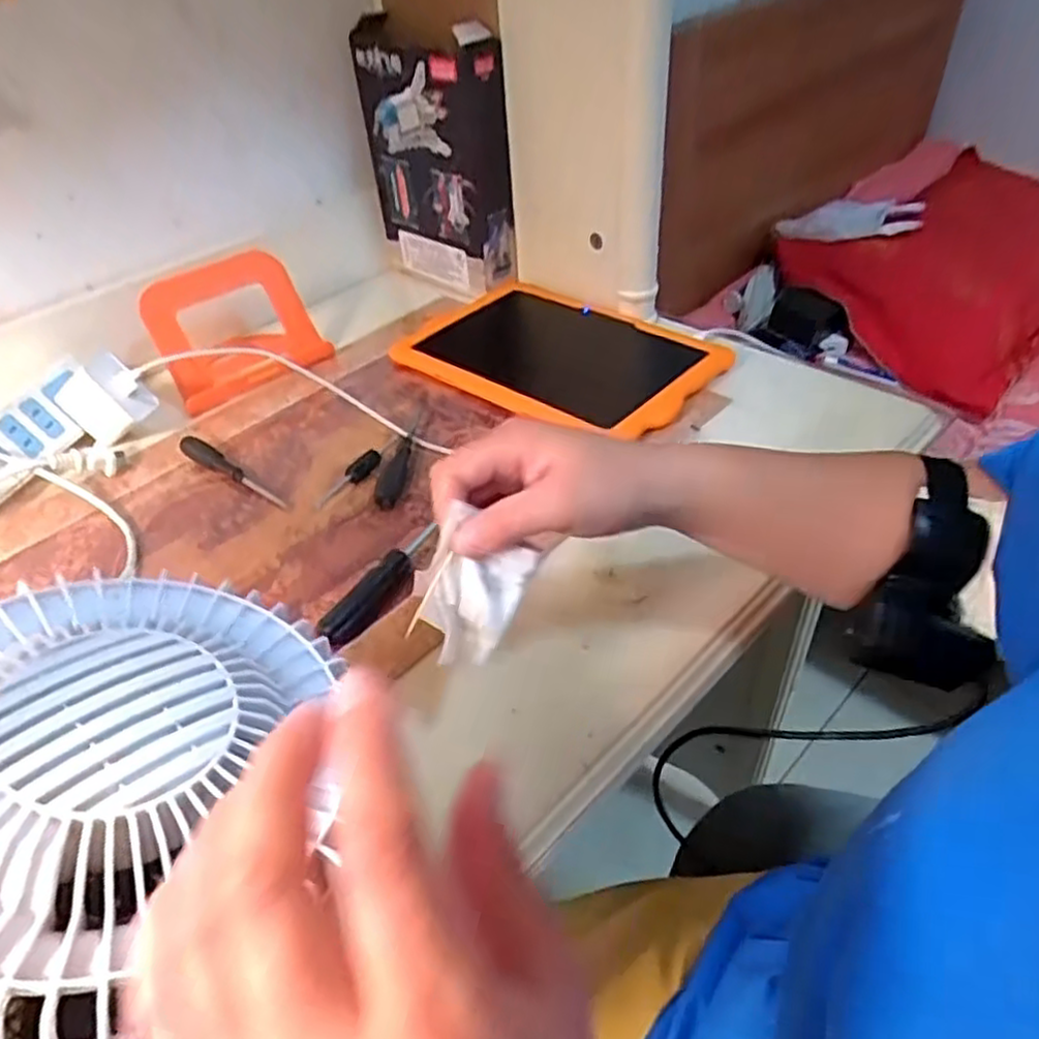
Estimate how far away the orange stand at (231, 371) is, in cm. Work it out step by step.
Edges: (158, 353), (297, 292)
Actual size parallel to the image plane ≈ 13.4 cm
Size in the image = √((297 - 158)² + (353 - 292)²) = 152 px
Focal length ≈ 740 px
Distance = focal length · actual size / size in the image = 740 · 13.4 / 152 = 65.2 cm
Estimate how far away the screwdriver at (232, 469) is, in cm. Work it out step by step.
Edges: (181, 438), (285, 507)
Actual size parallel to the image plane ≈ 9.5 cm
Size in the image = √((285 - 181)² + (507 - 438)²) = 125 px
Distance = focal length · actual size / size in the image = 740 · 9.5 / 125 = 56.2 cm
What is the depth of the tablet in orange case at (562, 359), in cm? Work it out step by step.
Edges: (390, 350), (734, 361)
Actual size parallel to the image plane ≈ 31.2 cm
Size in the image = √((734 - 390)² + (361 - 350)²) = 344 px
Distance = focal length · actual size / size in the image = 740 · 31.2 / 344 = 67.1 cm
